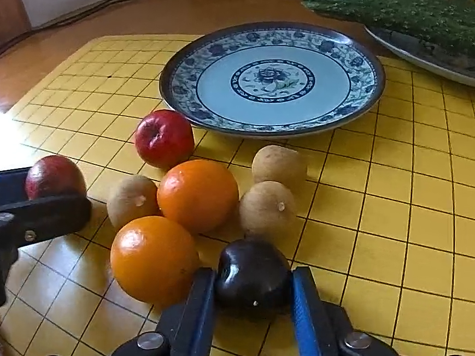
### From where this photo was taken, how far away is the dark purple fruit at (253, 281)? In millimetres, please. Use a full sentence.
From the viewpoint of this photo, the dark purple fruit at (253, 281) is 105 millimetres away.

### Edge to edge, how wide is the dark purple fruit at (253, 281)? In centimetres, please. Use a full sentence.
In reality, the dark purple fruit at (253, 281) is 2.5 centimetres wide.

